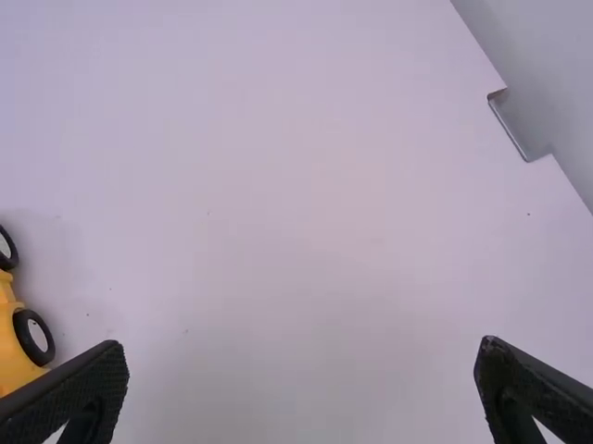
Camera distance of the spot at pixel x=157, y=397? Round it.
7 in or so.
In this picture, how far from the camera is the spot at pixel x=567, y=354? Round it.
It's roughly 9 in from the lens.
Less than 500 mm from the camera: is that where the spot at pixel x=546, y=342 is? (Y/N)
Y
